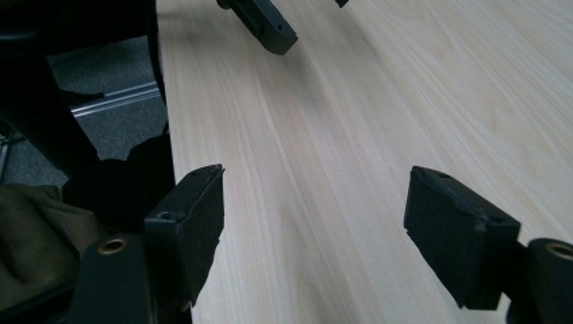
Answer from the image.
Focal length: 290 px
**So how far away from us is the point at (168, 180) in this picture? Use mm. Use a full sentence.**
By my estimate, the point at (168, 180) is 328 mm from the camera.

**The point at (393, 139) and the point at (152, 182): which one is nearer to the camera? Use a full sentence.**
Looking at the point at (393, 139) and the point at (152, 182), what sits nearer the lens is the point at (393, 139).

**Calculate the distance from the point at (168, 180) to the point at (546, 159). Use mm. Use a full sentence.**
The 3D distance between the point at (168, 180) and the point at (546, 159) comes to 336 mm.

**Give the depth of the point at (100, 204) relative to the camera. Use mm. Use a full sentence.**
The point at (100, 204) has a depth from the camera of 299 mm.

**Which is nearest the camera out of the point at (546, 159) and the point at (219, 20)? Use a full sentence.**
Between the point at (546, 159) and the point at (219, 20), the one closer to the camera is the point at (546, 159).

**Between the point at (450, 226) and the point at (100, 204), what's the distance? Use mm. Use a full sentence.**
The distance from the point at (450, 226) to the point at (100, 204) is 324 mm.

